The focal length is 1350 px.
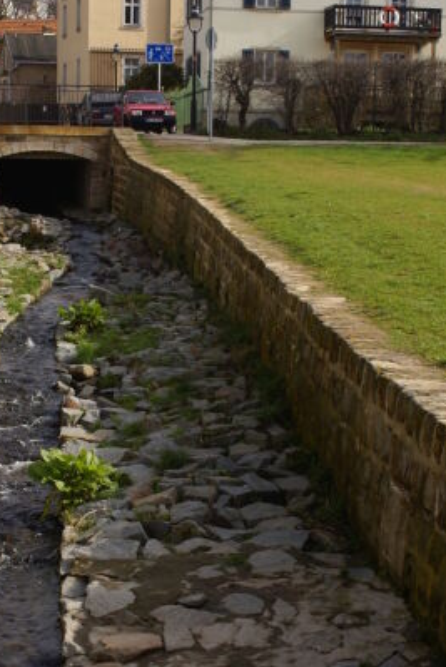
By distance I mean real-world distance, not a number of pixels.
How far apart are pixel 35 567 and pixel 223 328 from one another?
21.7 ft

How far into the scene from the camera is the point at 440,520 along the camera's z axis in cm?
640

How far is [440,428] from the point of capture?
6408 millimetres

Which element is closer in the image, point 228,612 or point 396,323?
point 228,612

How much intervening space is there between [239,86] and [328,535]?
30979 millimetres

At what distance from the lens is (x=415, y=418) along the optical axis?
688 cm

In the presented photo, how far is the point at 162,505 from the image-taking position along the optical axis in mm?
9106

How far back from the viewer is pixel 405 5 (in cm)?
4739

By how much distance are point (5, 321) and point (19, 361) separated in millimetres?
2763

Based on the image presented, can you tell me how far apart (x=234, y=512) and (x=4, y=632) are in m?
2.05

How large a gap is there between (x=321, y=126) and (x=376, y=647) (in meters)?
31.4

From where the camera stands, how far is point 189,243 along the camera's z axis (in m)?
19.5

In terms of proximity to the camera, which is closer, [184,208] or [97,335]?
[97,335]

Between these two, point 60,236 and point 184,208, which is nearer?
point 184,208

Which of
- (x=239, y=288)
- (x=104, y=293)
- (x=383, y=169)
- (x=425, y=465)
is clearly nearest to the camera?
(x=425, y=465)

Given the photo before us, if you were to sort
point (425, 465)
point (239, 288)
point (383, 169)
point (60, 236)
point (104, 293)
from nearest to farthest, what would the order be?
point (425, 465) → point (239, 288) → point (104, 293) → point (383, 169) → point (60, 236)

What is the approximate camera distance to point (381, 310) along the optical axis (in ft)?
32.4

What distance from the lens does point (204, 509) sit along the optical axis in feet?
29.2

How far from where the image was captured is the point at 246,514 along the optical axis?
347 inches

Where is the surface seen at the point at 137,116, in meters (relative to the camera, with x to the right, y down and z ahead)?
(-2.44, -6.21, 38.81)

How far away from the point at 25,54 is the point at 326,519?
65028 mm

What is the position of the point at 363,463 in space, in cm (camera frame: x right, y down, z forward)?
(84, 78, 807)

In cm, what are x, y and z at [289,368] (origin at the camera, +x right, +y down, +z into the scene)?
(54, 29, 1094)
